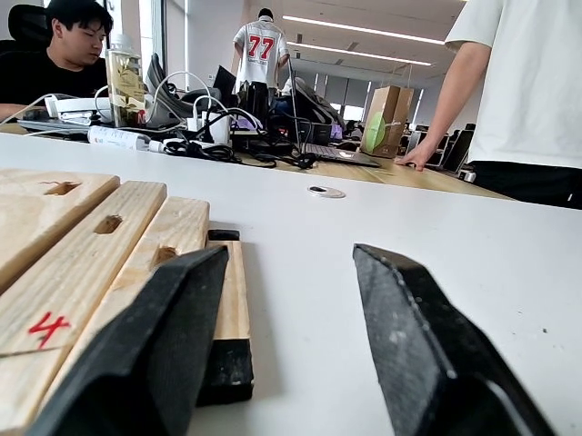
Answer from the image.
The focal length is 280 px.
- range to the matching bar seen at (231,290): 14.5 centimetres
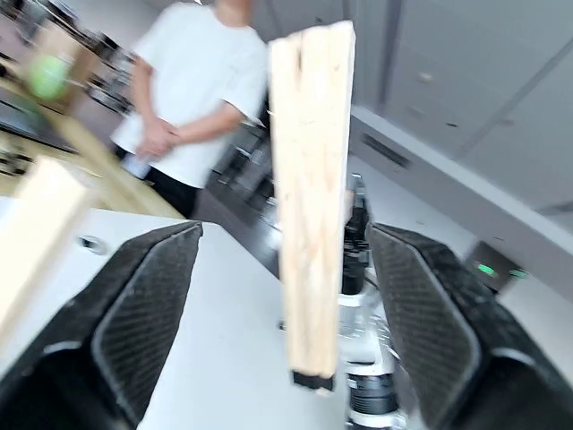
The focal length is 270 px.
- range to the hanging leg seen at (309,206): 16.2 centimetres
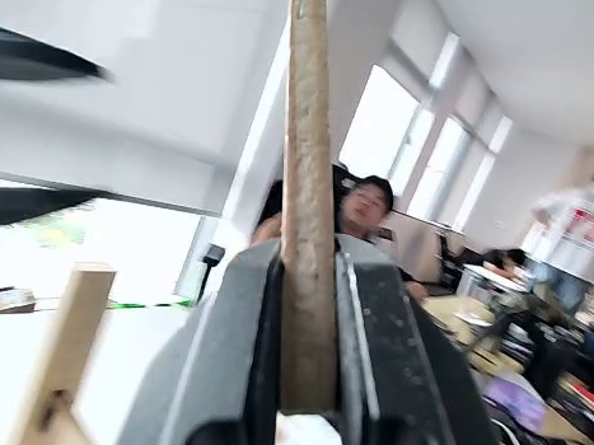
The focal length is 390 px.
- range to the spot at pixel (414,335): 6.4 centimetres
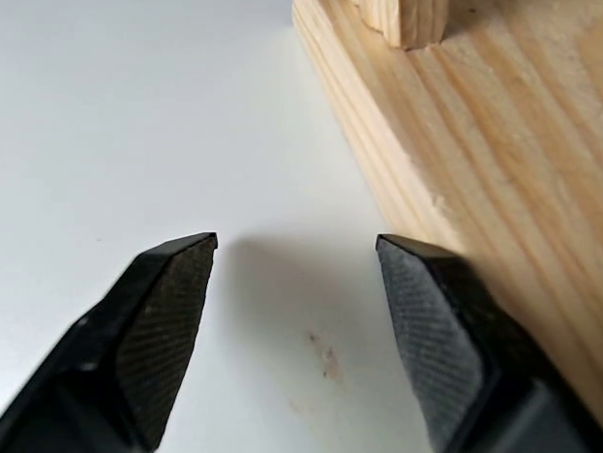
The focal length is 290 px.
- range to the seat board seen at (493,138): 9.4 centimetres
